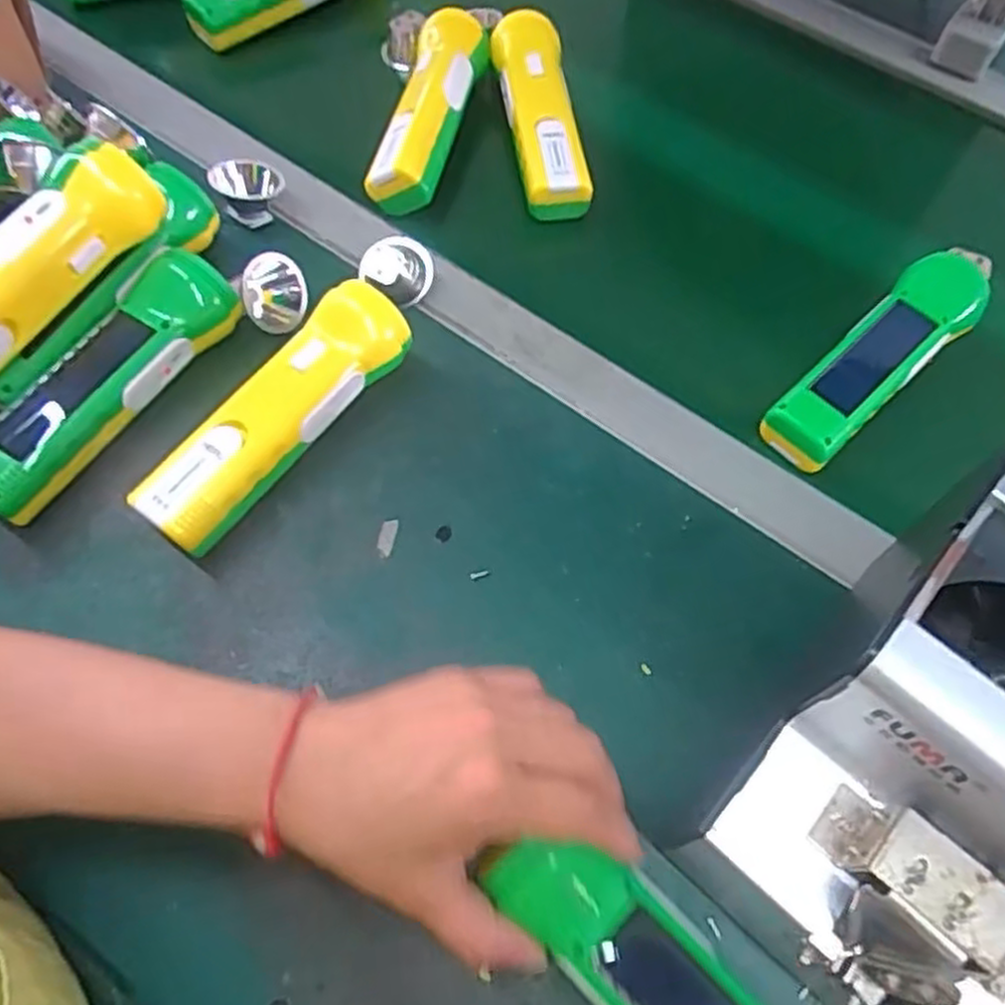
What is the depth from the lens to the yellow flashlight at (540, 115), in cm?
53.0
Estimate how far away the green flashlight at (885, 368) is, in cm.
44.9
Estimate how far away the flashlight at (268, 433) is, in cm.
40.0
